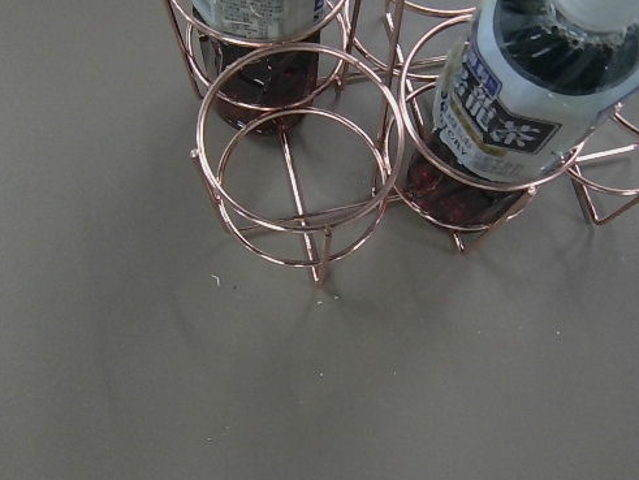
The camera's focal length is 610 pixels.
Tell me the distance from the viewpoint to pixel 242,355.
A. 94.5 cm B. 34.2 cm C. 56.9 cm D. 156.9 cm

B

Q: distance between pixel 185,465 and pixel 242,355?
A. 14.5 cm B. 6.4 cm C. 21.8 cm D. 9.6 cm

B

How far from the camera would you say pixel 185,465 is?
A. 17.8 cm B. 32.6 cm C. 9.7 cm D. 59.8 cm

B

